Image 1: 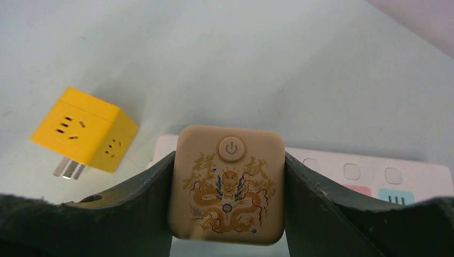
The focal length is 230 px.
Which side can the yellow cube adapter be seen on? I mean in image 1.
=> Left
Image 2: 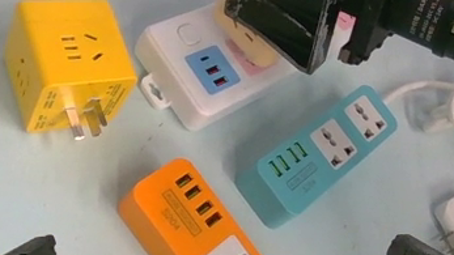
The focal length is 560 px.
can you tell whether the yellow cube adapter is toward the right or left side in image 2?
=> Left
